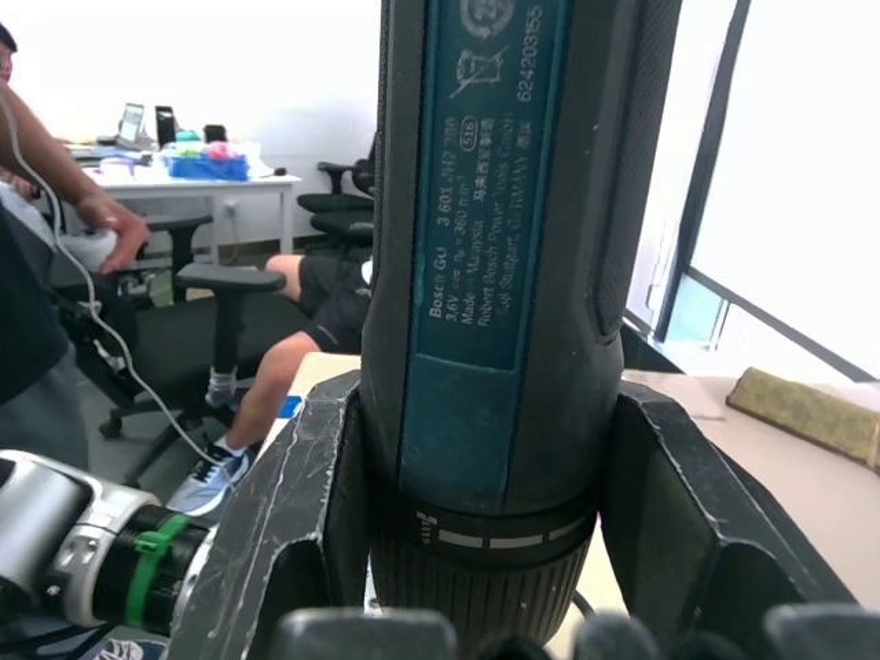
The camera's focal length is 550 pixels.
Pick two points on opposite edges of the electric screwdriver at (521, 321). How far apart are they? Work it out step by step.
True span ≈ 3.1 cm
Opposite edges: (371, 312), (619, 327)
Span in the image = √((619 - 371)² + (327 - 312)²) = 248 px
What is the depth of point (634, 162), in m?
0.062
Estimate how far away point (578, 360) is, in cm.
6.6
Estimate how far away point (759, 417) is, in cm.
59.3
